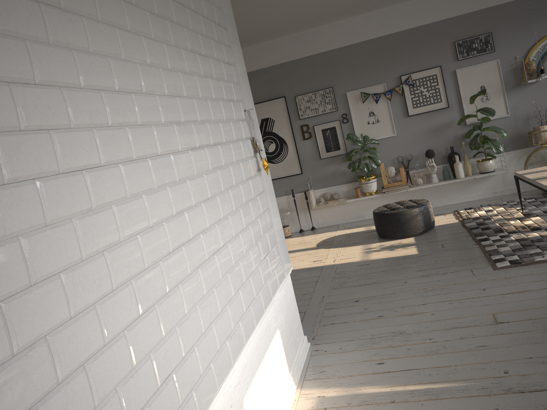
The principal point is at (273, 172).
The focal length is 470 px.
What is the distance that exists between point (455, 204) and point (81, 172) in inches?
253

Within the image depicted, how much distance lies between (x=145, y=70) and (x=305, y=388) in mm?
2121

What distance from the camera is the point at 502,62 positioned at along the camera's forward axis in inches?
259

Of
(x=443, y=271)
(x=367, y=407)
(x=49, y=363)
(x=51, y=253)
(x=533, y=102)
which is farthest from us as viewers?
(x=533, y=102)

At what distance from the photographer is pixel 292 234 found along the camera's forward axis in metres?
7.37

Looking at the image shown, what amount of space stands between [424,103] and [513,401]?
5106 mm

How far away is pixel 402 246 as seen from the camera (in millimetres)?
5381

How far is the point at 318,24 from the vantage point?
6.89m

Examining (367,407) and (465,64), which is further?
(465,64)

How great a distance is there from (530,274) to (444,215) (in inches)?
101

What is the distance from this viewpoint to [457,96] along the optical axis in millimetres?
6763

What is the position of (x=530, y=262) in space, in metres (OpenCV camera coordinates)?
(2.17, 0.76, 3.98)

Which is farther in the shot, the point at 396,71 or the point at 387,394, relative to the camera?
the point at 396,71

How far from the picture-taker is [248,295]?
241 cm

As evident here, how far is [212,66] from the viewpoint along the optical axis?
8.56 feet

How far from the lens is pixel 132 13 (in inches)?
71.5

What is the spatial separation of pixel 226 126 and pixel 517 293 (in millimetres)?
2539

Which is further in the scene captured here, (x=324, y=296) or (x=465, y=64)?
(x=465, y=64)

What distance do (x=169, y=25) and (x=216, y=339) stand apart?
1.39 m

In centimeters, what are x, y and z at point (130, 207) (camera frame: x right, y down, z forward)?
(-46, 11, 153)

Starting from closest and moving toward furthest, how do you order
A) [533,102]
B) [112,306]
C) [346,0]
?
[112,306] < [346,0] < [533,102]

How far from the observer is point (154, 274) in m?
1.59

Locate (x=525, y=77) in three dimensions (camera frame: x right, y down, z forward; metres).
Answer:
(3.47, -1.32, 6.51)
